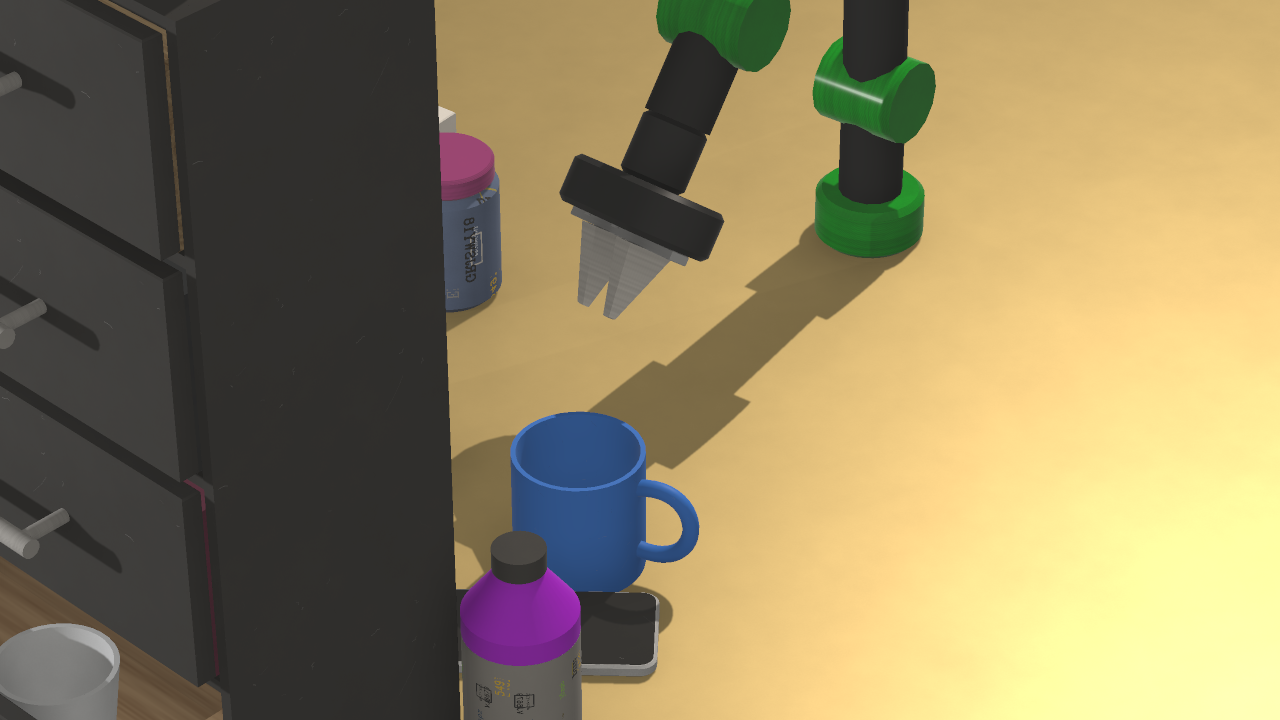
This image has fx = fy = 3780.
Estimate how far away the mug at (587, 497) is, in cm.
219.8
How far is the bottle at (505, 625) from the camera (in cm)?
203.3
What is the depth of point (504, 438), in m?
2.32
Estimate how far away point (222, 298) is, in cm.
179.1
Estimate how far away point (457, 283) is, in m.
2.42
